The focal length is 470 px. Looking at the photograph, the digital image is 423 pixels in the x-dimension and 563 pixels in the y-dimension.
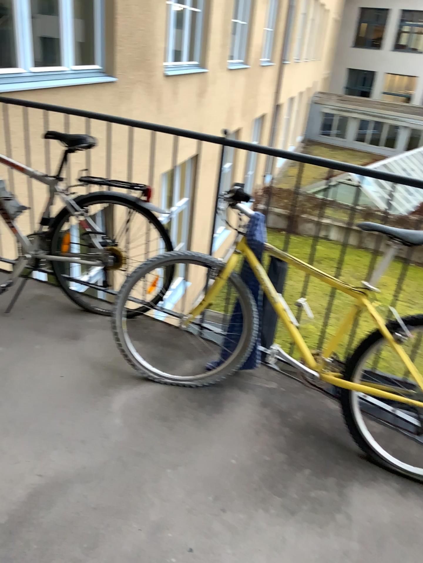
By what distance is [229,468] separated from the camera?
171cm

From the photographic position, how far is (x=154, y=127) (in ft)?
7.24

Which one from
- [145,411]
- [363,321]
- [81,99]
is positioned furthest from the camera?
[81,99]

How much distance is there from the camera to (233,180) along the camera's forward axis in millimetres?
2100

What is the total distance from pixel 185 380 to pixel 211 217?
0.76m

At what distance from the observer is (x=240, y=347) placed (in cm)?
215

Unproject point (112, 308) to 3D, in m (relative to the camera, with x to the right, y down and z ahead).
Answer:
(-0.44, 0.15, 2.11)

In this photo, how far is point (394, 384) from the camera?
1.74 meters

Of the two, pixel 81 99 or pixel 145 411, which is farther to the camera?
pixel 81 99

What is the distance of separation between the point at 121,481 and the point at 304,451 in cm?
70

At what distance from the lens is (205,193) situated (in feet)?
7.37

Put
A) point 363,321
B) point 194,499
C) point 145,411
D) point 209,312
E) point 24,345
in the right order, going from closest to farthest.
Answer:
1. point 194,499
2. point 363,321
3. point 145,411
4. point 209,312
5. point 24,345

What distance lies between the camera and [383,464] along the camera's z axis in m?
1.78

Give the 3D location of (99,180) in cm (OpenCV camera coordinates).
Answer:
(-57, -49, 240)

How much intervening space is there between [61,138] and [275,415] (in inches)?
63.8

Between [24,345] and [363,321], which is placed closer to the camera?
[363,321]

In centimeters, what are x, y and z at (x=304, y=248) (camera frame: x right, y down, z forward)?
(37, -11, 188)

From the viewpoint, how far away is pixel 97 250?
2.45 meters

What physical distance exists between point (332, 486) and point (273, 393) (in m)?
0.50

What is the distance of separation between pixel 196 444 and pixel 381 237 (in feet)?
3.46

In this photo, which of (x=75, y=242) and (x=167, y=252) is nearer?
(x=167, y=252)

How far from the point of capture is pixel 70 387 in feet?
6.63

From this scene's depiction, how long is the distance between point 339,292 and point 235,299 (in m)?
0.46
